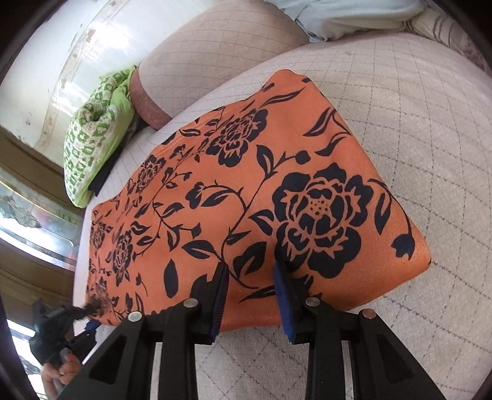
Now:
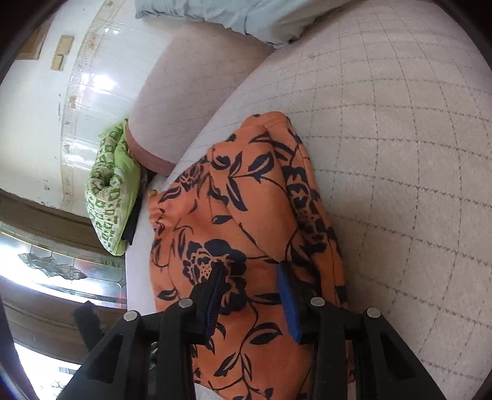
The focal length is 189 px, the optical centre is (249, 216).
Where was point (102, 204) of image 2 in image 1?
[85, 137]
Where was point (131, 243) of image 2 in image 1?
[97, 194]
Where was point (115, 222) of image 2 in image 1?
[89, 164]
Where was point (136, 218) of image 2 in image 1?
[110, 167]
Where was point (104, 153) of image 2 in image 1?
[102, 90]
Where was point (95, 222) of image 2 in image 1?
[68, 161]
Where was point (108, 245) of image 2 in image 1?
[72, 191]
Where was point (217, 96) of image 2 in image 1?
[240, 64]
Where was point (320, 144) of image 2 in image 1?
[353, 104]
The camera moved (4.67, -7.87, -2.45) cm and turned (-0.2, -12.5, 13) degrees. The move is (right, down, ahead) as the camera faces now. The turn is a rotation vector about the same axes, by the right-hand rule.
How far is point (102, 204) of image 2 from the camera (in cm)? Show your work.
Same point in image 1: (85, 137)
Lens distortion: too large to triangulate
Depth ≈ 43.7 cm
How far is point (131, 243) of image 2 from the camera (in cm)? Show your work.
Same point in image 1: (97, 194)
Lens distortion: too large to triangulate
Depth ≈ 66.7 cm
